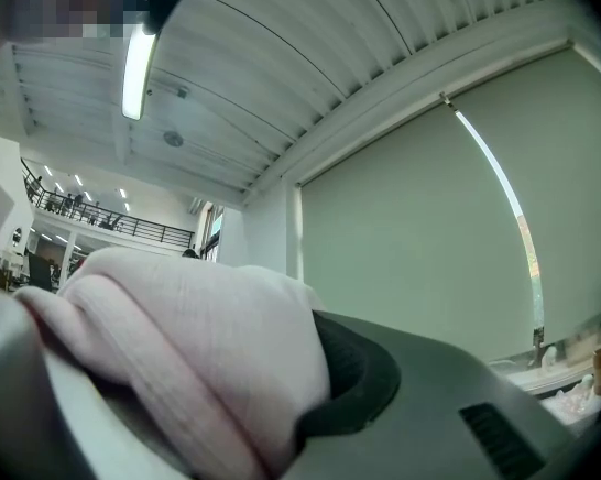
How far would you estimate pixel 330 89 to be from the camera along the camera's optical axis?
120.4 centimetres

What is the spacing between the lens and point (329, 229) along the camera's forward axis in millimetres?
1604

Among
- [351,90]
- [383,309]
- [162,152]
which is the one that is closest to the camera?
[383,309]

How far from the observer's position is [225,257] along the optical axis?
3.076 m

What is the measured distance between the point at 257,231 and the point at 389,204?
1.687 meters

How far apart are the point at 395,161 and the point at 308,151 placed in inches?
36.18

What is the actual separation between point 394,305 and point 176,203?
9.032m

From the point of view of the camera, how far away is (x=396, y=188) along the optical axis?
1.179 metres

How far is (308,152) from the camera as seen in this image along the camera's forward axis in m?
1.701

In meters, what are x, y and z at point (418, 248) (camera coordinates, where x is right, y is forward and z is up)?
(0.797, 1.006, -0.066)

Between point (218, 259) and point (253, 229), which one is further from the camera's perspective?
point (218, 259)

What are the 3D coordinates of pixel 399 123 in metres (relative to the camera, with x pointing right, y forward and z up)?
(0.899, 1.173, 1.012)

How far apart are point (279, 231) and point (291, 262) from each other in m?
0.393

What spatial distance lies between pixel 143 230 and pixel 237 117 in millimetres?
7839

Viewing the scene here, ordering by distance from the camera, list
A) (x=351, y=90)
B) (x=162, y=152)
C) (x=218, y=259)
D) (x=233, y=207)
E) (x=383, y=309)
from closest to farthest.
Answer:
(x=383, y=309)
(x=351, y=90)
(x=162, y=152)
(x=233, y=207)
(x=218, y=259)

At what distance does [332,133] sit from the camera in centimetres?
146.1

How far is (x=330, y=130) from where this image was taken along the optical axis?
146.0 cm

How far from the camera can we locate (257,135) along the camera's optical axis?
5.514 ft

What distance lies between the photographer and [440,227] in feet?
3.003

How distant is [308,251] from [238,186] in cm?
174.0

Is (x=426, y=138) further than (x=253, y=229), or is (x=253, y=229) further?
(x=253, y=229)

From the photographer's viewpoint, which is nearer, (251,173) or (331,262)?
(331,262)

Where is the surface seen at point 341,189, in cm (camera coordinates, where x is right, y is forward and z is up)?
(41.3, 158.2, 49.1)
